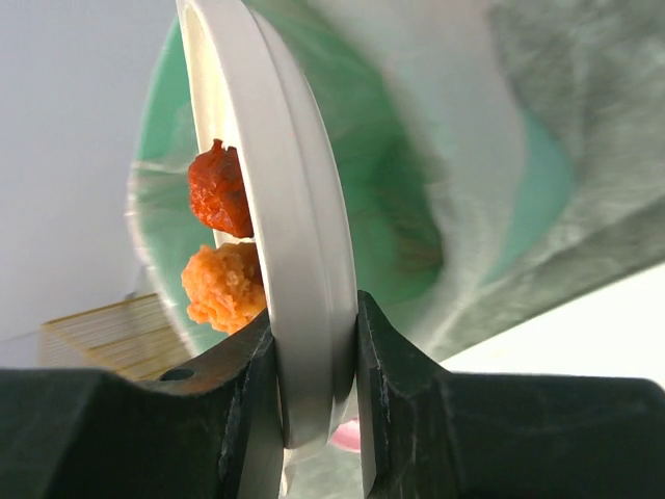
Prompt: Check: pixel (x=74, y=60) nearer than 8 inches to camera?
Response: no

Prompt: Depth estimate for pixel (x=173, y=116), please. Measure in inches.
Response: 10.5 inches

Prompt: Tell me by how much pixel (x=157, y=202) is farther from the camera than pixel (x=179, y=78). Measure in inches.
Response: 1.8 inches

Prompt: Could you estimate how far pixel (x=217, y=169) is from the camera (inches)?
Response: 6.1 inches

